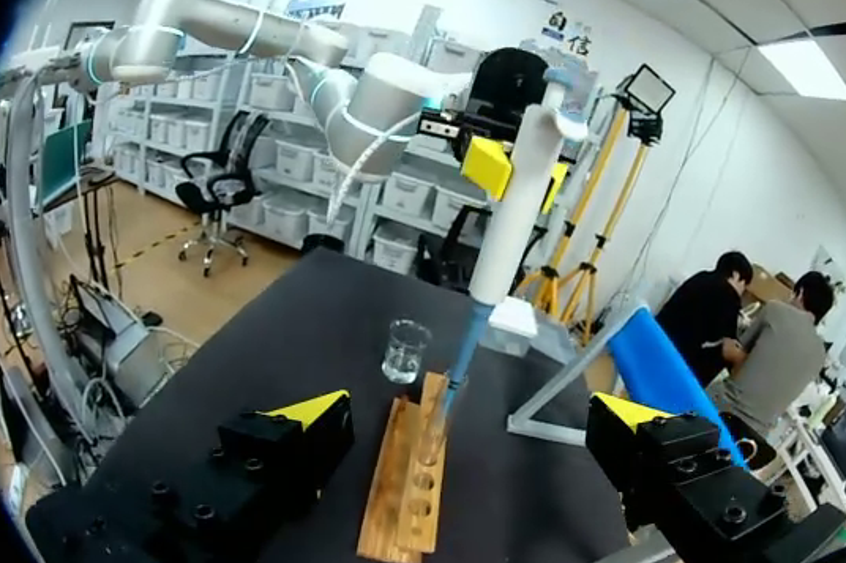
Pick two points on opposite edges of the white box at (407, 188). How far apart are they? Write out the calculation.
Actual size ~ 24.3 cm
Opposite edges: (399, 210), (414, 172)
Size in pixels = sqrt((414 - 399)**2 + (210 - 172)**2) = 41 px
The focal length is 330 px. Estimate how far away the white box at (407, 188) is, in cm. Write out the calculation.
Distance from the camera = focal length * actual size / size in pixels = 330 * 24.3 / 41 = 195.6 cm
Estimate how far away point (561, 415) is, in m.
0.551
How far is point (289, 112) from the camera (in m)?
1.702
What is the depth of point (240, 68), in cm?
163.9
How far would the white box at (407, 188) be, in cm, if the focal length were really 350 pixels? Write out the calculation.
Distance from the camera = focal length * actual size / size in pixels = 350 * 24.3 / 41 = 207.4 cm
